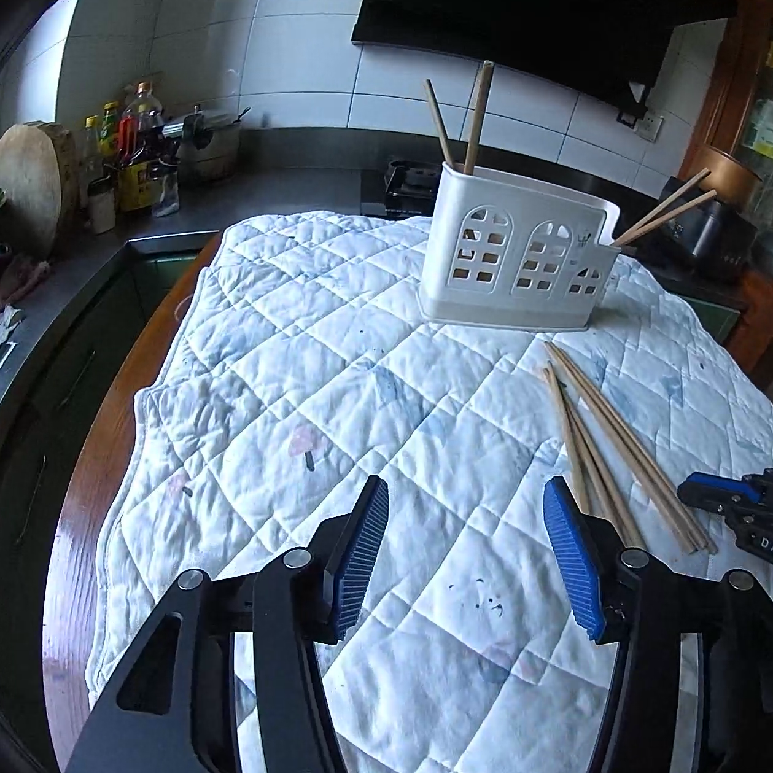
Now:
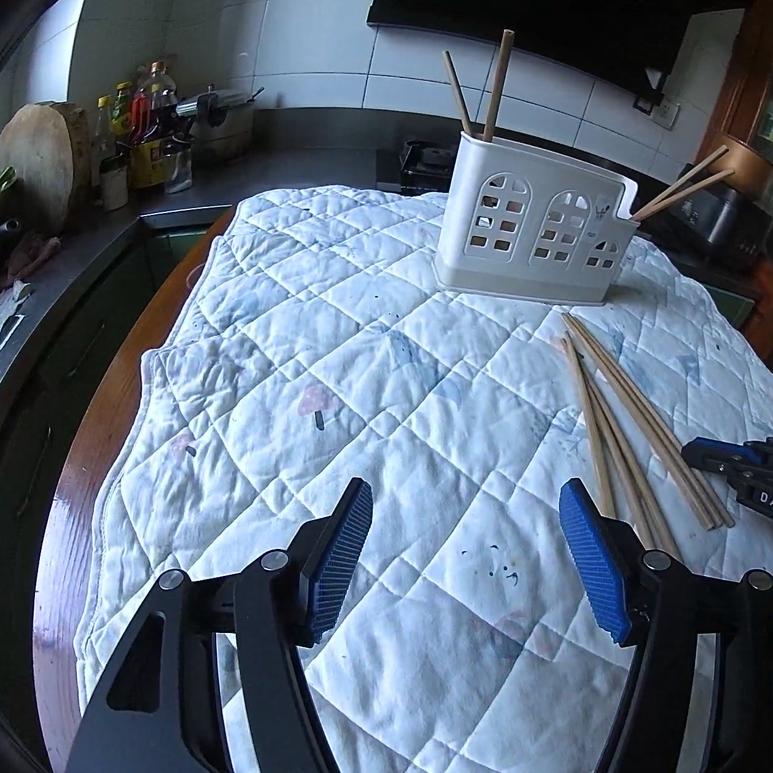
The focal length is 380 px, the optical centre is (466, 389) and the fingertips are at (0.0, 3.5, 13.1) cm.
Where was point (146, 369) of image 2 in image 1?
[140, 409]
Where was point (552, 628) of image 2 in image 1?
[536, 654]
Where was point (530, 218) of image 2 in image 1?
[512, 249]
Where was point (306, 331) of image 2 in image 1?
[293, 368]
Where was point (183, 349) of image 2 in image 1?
[174, 389]
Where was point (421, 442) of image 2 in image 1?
[408, 481]
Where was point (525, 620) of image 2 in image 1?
[511, 647]
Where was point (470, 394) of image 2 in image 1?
[454, 430]
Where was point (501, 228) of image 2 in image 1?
[483, 260]
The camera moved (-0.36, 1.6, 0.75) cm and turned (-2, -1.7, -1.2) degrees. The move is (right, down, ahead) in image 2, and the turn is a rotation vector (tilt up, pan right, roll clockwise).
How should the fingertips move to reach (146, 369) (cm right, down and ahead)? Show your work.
Same point in image 1: (140, 409)
Lens distortion: too large to triangulate
Estimated depth ≈ 18.8 cm
Right of the camera ≈ -21.6 cm
Down from the camera ≈ -1.3 cm
Offset = (right, down, depth) − fingertips = (-21.6, -1.3, 18.8) − (0.0, 3.5, 13.1) = (-21.6, -4.8, 5.7) cm
Between the fingers? no
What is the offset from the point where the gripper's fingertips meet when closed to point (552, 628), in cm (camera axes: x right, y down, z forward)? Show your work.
Same point in image 1: (536, 654)
Lens distortion: too large to triangulate
Estimated depth ≈ 15.5 cm
Right of the camera ≈ 4.2 cm
Down from the camera ≈ 11.7 cm
Offset = (right, down, depth) − fingertips = (4.2, 11.7, 15.5) − (0.0, 3.5, 13.1) = (4.2, 8.2, 2.4) cm
Between the fingers? no
